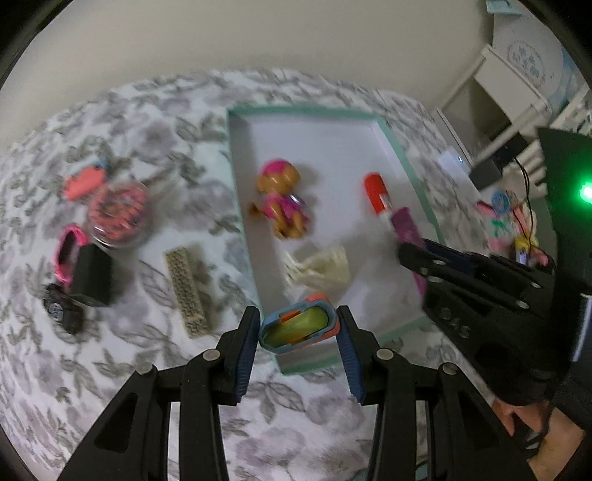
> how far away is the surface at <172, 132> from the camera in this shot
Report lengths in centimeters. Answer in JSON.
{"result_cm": 23.7}
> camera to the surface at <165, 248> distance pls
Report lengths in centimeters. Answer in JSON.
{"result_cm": 19.7}
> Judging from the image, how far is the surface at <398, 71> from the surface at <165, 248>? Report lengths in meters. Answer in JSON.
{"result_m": 0.571}
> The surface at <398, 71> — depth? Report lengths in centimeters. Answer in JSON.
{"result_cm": 35.1}
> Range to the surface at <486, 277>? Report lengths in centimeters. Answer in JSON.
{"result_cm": 11.9}
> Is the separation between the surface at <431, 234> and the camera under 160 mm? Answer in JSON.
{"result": false}
